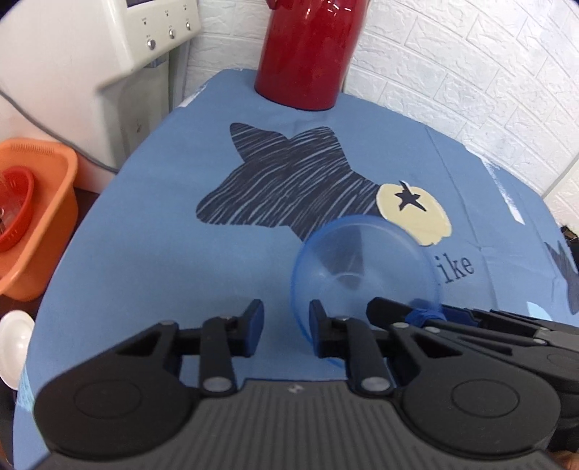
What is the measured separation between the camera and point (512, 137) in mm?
447

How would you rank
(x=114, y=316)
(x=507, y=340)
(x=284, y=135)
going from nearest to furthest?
1. (x=507, y=340)
2. (x=114, y=316)
3. (x=284, y=135)

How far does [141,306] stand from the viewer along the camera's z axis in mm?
160

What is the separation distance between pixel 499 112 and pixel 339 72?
37.5cm

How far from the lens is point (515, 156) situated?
0.48m

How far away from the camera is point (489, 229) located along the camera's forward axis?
12.83 inches

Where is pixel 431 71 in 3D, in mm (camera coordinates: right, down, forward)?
(250, -318, 387)

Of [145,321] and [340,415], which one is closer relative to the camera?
[340,415]

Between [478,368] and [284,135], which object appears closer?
[478,368]

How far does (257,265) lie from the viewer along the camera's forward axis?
20.3cm

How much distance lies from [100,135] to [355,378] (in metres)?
0.43

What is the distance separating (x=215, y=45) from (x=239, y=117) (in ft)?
0.76

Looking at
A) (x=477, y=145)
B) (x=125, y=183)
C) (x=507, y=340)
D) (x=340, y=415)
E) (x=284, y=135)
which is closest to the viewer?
(x=340, y=415)

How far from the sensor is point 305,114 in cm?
35.9

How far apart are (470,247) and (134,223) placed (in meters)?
0.36

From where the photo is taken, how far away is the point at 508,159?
494 millimetres

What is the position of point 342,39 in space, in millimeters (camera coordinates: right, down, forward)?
(62, -284, 301)

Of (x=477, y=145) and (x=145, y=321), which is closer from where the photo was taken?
(x=145, y=321)

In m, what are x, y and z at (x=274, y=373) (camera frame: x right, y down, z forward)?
(-0.016, 0.087, 0.160)

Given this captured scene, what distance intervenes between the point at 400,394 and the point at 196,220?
0.20m

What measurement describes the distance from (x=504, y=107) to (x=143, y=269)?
0.67 m

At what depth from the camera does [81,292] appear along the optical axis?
0.489 ft

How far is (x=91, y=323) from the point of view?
0.14 m
